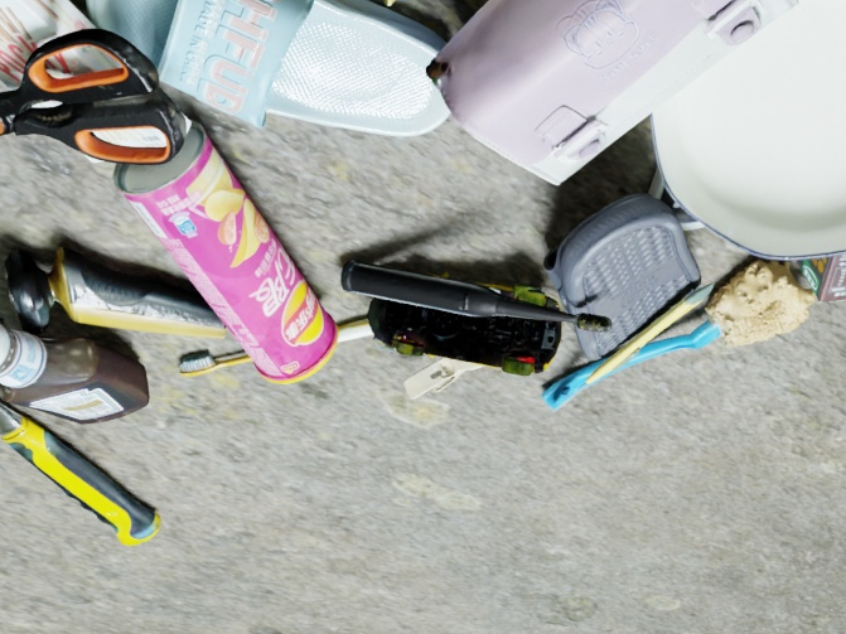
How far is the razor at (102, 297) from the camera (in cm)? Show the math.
Edge pixels: (9, 295), (210, 308)
True size parallel to the image plane ~ 14.8 cm
Size in pixels = sqrt((210 - 9)**2 + (308 - 295)**2) = 201 px
Focal length ~ 1160 px
Depth = focal length * true size / size in pixels = 1160 * 14.8 / 201 = 85.4 cm
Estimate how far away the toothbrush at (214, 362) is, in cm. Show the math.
Edge pixels: (178, 366), (370, 326)
True size parallel to the image plane ~ 15.9 cm
Size in pixels = sqrt((370 - 178)**2 + (366 - 326)**2) = 196 px
Depth = focal length * true size / size in pixels = 1160 * 15.9 / 196 = 94.1 cm
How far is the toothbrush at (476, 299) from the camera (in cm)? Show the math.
Edge pixels: (341, 275), (611, 326)
True size parallel to the image plane ~ 20.1 cm
Size in pixels = sqrt((611 - 341)**2 + (326 - 275)**2) = 275 px
Depth = focal length * true size / size in pixels = 1160 * 20.1 / 275 = 84.8 cm
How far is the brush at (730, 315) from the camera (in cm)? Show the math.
Edge pixels: (542, 396), (813, 294)
True size parallel to the image plane ~ 25.3 cm
Size in pixels = sqrt((813 - 542)**2 + (396 - 294)**2) = 290 px
Depth = focal length * true size / size in pixels = 1160 * 25.3 / 290 = 101.2 cm
